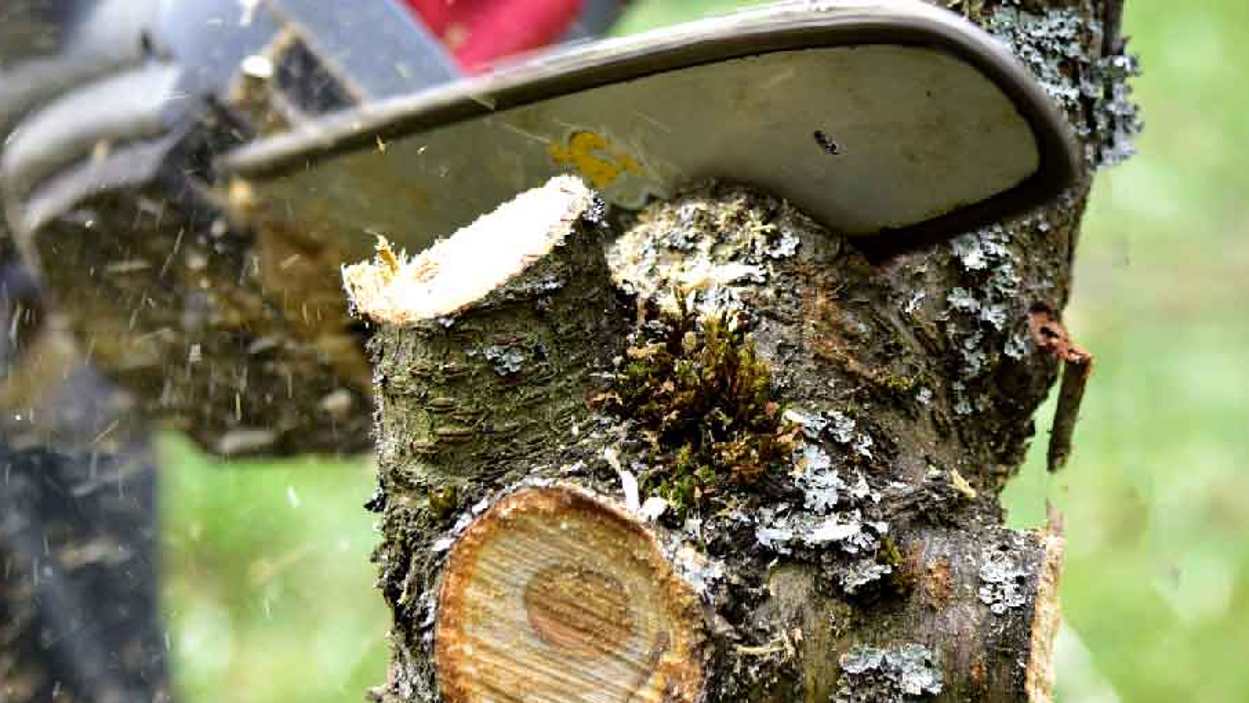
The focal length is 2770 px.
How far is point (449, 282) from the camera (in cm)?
86.8
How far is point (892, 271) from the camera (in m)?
0.951
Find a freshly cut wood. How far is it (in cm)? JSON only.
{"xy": [566, 634], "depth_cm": 83.7}
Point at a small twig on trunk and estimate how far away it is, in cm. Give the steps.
Pixel: (1071, 381)
Edge pixels: (1050, 307), (1061, 468)
Size in pixels = sqrt((1061 - 1050)^2 + (468 - 307)^2) = 161 px
True size ≈ 5.7 cm
Depth = focal length * true size / size in pixels = 2770 * 5.7 / 161 = 98.1 cm
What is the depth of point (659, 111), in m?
0.909
